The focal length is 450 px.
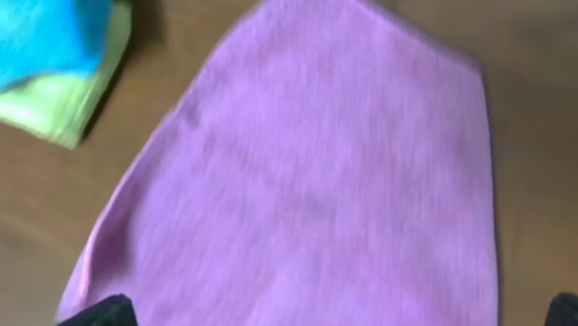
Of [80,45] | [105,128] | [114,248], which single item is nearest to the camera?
[80,45]

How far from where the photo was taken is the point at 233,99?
0.338m

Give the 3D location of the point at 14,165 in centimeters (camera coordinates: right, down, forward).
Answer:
(-20.6, 0.2, 36.3)

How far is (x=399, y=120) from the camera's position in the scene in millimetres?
309

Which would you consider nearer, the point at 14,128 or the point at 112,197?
the point at 112,197

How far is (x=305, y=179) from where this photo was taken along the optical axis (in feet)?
1.029

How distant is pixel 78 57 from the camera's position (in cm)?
30.9

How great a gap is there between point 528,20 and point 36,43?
33.2 cm

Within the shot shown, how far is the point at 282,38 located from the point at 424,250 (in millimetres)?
184

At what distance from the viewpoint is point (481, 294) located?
0.897ft

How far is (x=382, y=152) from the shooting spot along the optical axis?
0.306 metres

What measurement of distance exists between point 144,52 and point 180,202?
124 mm

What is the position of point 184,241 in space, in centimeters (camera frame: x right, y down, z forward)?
(-7.1, 5.5, 32.2)

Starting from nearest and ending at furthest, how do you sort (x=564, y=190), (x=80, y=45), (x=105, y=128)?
1. (x=564, y=190)
2. (x=80, y=45)
3. (x=105, y=128)

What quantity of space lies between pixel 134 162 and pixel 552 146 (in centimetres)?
29.2

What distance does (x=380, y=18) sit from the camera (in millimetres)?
328

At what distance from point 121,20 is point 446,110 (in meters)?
0.252

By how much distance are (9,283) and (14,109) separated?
0.125 metres

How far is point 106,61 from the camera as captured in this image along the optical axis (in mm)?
348

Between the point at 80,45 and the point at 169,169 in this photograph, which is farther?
the point at 169,169

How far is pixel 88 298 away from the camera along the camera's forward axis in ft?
1.067

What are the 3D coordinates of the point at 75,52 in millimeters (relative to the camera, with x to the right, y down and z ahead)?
(-137, -72, 307)

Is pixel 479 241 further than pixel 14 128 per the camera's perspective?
No
